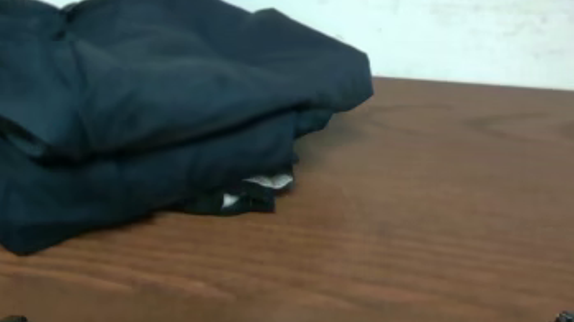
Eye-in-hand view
**Question:** Of the surface at <203, 7> and the surface at <504, 194>, which lies nearer to the camera?
**Answer:** surface at <504, 194>

**Question:** Depth-wise, the surface at <453, 105> or the surface at <130, 125>: which comes first?
**Answer:** surface at <130, 125>

**Question:** What is the depth value of the surface at <18, 48>, in centimetres? Number only.
**Answer:** 29.9

**Question:** What is the distance between the camera and the surface at <272, 17>, in centimetres? Number only.
**Answer:** 47.9

**Question:** Range to the surface at <17, 194>, in centimetres? Number only.
**Answer:** 31.4

**Question:** How far is the surface at <17, 194> away from the surface at <504, 194>, in centimetres? Number only.
**Answer:** 35.3

